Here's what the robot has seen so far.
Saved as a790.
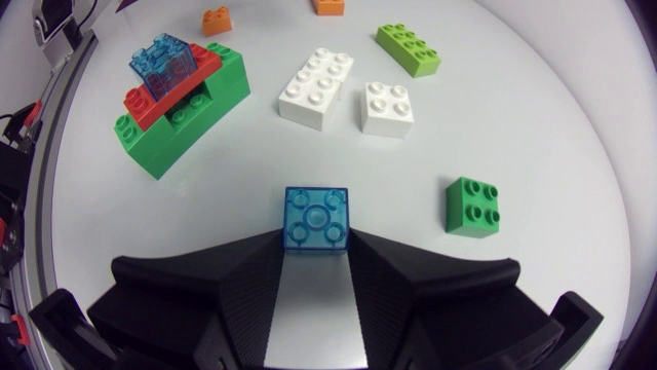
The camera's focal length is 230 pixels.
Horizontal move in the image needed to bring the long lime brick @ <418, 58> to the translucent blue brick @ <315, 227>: left.
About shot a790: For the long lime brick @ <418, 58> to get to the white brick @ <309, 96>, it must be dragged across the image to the left.
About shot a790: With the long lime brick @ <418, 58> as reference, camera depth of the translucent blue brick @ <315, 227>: closer.
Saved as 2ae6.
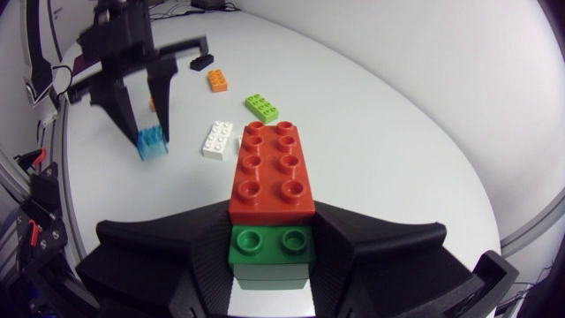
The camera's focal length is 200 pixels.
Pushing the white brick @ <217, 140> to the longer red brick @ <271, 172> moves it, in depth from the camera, closer
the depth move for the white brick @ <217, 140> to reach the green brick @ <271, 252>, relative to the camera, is closer
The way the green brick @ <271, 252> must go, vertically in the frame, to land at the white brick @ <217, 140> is up.
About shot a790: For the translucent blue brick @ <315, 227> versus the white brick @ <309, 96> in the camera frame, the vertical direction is down.
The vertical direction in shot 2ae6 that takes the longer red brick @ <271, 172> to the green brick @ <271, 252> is down.
